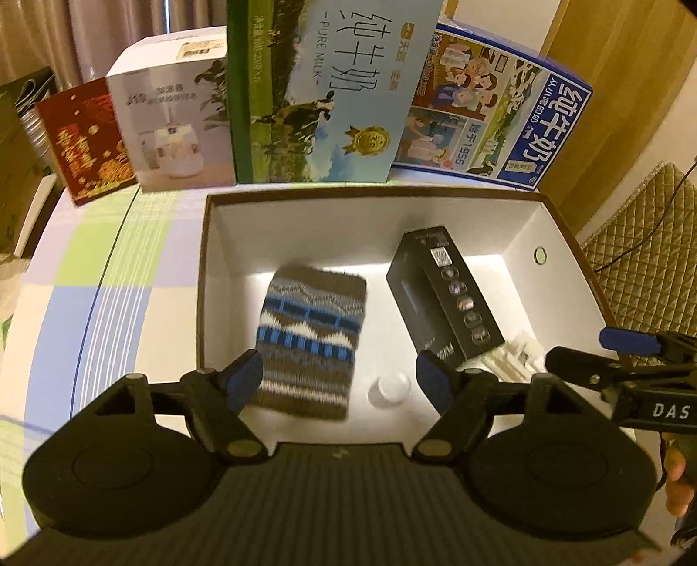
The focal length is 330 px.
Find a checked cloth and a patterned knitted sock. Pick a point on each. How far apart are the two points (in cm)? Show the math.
Checked cloth: at (109, 279), depth ≈ 29.7 cm
Patterned knitted sock: at (312, 340), depth ≈ 27.8 cm
Difference in the image plane ≈ 23.9 cm
Depth difference = 29.7 - 27.8 = 1.9 cm
Total distance = √(difference in the image plane² + depth difference²) = √(23.9² + 1.9²) = 24.0 cm
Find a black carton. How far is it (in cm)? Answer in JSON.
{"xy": [444, 296], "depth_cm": 25.1}
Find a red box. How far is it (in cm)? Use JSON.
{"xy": [85, 139], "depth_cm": 27.5}
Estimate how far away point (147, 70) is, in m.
0.229
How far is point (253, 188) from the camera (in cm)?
39.3
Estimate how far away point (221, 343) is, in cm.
23.3
